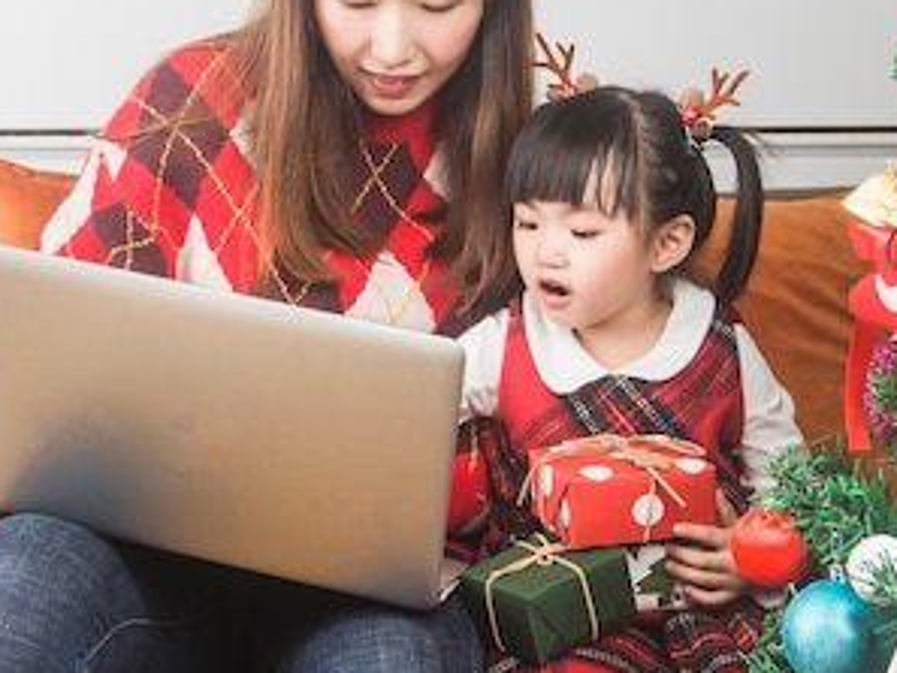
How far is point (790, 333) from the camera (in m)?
1.758
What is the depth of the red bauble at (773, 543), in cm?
121.2
